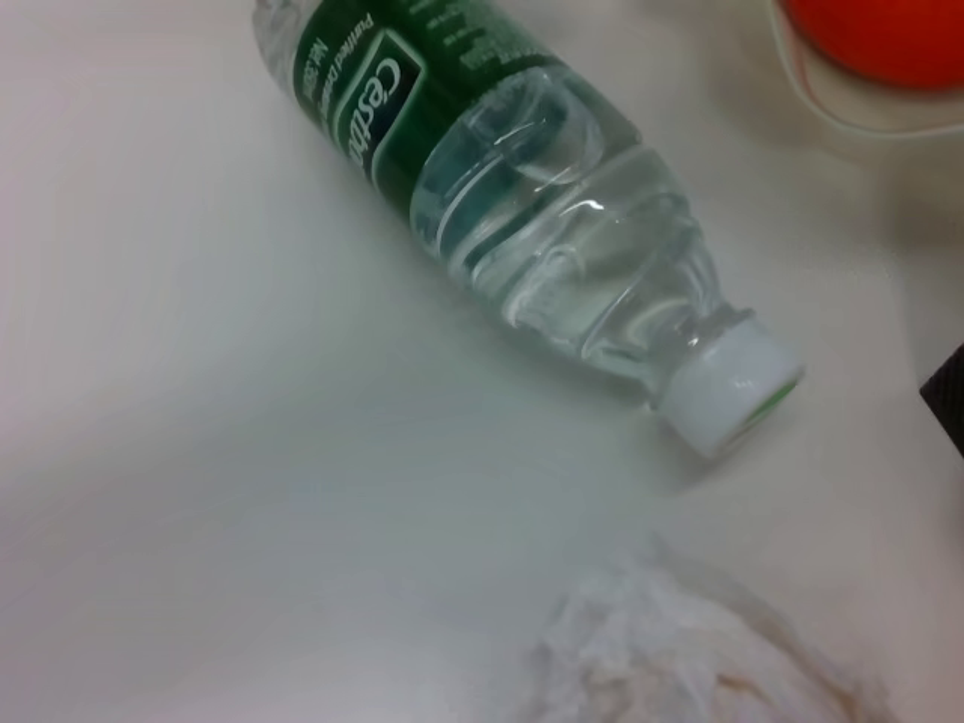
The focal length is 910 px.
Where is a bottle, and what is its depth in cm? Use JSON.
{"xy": [512, 198], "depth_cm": 20.9}
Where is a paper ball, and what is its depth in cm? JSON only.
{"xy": [678, 648], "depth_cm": 21.6}
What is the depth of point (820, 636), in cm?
21.8
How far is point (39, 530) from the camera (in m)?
0.230
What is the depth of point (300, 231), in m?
0.270
